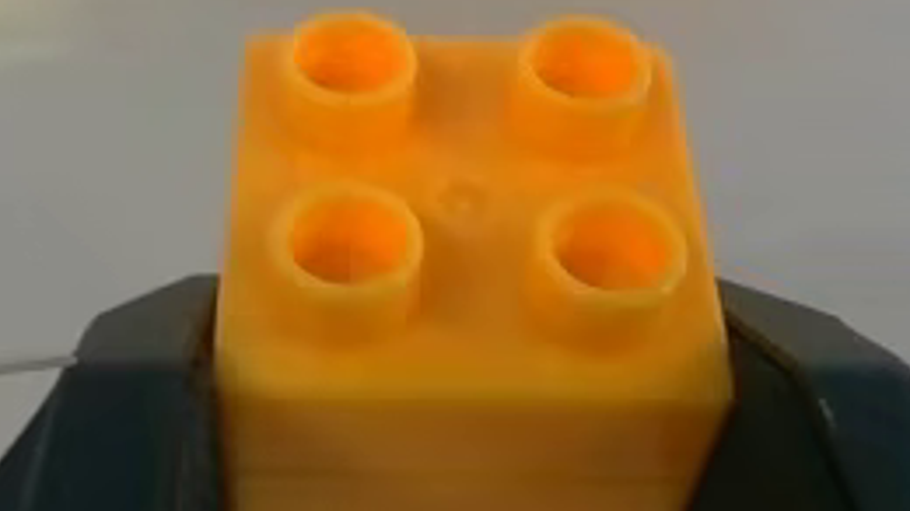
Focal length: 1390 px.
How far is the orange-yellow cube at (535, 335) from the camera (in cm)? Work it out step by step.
True span ~ 3.1 cm
Endpoints: (218, 330), (725, 338)
Span in pixels = sqrt((725 - 218)**2 + (338 - 330)**2) = 507 px
Distance from the camera = focal length * true span / span in pixels = 1390 * 3.1 / 507 = 8.5 cm
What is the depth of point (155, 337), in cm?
8.2
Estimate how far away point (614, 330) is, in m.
0.082
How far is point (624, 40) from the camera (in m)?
0.093
